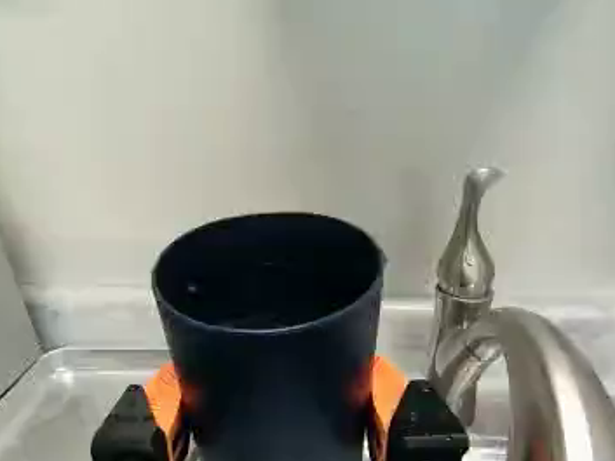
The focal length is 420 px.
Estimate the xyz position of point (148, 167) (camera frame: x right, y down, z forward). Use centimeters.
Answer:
(-17.5, -6.8, 45.9)

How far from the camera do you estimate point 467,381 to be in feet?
1.19

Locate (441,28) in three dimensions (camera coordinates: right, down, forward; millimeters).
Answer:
(117, -177, 409)

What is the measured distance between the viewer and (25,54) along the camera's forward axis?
427 millimetres

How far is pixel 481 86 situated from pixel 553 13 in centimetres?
7.5

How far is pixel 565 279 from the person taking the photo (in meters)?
0.48

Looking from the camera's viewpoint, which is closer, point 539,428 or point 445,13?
point 539,428

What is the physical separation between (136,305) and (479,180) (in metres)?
0.41

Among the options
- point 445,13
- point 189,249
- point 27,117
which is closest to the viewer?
point 189,249

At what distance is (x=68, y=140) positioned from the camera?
0.45 m

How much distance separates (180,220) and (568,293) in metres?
0.45

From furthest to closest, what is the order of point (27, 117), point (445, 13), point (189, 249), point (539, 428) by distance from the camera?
point (27, 117) > point (445, 13) > point (539, 428) > point (189, 249)

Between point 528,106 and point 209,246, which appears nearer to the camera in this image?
point 209,246

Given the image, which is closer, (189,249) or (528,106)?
(189,249)

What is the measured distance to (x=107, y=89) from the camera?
1.427 ft

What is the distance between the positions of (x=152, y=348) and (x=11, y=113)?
12.25 inches

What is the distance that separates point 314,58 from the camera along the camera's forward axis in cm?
42.0

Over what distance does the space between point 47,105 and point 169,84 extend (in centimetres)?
13.8

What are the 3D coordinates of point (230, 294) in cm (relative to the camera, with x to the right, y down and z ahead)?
(-2.8, 2.4, 14.8)

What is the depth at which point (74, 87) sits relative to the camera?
0.43m

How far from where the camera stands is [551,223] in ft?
1.51

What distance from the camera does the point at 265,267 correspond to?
0.15 meters

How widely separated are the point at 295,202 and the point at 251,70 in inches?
5.37
